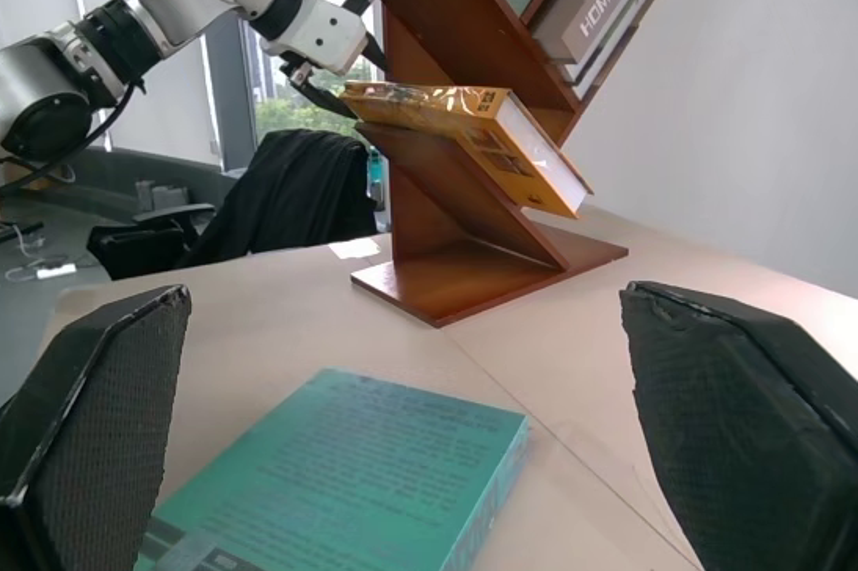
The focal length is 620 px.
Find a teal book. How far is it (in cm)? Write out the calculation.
Pixel: (353, 505)
Endpoints: (176, 493), (508, 493)
Size in the image = 508 - 176 = 332 px
Actual size ≈ 19.8 cm
Depth = focal length · actual size / size in the image = 620 · 19.8 / 332 = 37.0 cm
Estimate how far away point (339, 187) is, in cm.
116.7
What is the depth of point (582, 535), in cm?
33.3
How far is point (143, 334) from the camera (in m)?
0.08
